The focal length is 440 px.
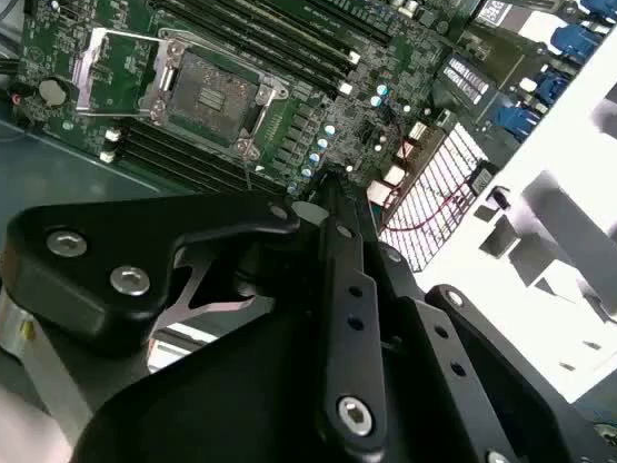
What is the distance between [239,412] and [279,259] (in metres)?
0.048

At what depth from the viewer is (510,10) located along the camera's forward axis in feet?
0.994

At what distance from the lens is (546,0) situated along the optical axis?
0.218m

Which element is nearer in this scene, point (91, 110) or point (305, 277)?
point (305, 277)

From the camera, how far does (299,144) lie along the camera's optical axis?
356mm

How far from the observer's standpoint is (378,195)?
34.6cm

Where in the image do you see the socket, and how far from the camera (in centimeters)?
(211, 92), 33.6 centimeters

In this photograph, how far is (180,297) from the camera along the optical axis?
0.323ft

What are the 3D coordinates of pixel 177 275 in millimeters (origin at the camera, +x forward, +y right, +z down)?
(99, -29, 10)

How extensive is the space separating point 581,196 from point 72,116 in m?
0.439

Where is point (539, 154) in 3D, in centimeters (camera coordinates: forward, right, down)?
(19.7, 10.4, -3.5)

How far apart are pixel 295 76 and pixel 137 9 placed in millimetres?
121

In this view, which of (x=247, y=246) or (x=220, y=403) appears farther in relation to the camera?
(x=247, y=246)

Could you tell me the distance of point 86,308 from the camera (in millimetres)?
69

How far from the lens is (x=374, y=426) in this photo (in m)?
0.065

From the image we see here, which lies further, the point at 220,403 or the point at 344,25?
the point at 344,25

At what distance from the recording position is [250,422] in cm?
6.6

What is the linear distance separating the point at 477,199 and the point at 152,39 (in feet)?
0.803
